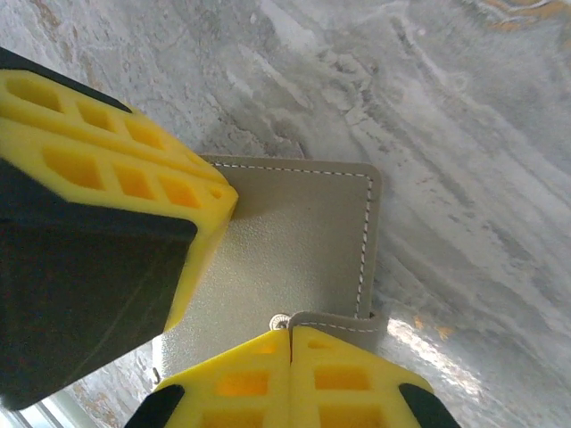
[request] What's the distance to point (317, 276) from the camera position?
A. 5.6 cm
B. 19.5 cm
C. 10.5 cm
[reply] C.
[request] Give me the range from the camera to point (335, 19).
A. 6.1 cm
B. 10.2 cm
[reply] B.
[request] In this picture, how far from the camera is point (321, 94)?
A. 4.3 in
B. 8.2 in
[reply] A.
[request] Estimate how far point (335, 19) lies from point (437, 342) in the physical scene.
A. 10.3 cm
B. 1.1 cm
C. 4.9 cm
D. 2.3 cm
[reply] A.
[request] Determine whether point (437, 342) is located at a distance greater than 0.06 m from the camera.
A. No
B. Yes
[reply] B.
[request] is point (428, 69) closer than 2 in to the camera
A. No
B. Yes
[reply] A.
